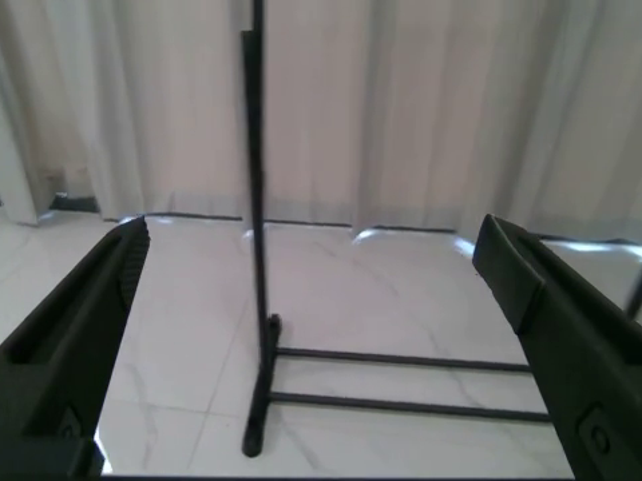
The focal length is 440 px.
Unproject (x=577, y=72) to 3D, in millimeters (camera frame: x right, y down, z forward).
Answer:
(742, -489, 1333)

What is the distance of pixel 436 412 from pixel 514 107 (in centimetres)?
96.1

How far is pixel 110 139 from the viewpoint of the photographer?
58.37 inches

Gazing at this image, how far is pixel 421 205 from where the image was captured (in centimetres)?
163.2

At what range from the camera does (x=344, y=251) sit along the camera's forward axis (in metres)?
1.53

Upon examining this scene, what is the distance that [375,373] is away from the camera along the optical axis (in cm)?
104.8

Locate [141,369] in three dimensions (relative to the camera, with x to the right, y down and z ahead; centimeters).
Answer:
(-43.3, 31.2, 100.4)

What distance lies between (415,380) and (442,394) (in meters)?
0.07

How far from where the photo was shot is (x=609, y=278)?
1.48 meters

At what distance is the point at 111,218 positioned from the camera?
5.294 feet

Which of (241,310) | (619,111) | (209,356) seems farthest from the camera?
(619,111)

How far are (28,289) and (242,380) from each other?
0.77 meters

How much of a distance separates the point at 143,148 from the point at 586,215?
1594 millimetres

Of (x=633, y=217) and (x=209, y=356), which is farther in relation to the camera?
(x=633, y=217)

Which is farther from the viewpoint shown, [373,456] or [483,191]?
[483,191]

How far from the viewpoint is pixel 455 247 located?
5.236ft

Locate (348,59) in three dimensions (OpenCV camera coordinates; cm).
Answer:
(8.4, -57.0, 138.0)

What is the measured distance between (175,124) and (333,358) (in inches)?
39.09

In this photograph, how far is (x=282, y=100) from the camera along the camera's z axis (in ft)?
4.78

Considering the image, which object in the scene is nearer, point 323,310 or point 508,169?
point 323,310

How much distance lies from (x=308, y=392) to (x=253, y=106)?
0.65 metres

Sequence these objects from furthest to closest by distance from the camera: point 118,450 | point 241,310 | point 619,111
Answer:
point 619,111
point 241,310
point 118,450

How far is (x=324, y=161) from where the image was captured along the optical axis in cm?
156.1
